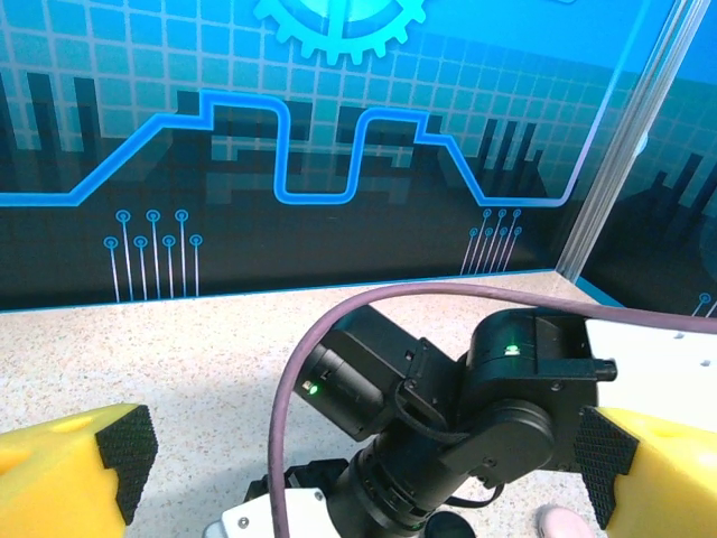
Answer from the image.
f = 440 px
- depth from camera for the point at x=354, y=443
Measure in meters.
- 0.479 m or so.
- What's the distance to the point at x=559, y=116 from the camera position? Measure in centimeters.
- Estimated at 77.1 cm.
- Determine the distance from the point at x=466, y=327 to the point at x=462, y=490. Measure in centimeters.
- 29.9 cm
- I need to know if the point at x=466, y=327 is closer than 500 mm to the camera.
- No
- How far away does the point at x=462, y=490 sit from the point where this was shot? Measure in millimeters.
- 449 mm.
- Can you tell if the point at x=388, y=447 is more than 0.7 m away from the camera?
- No
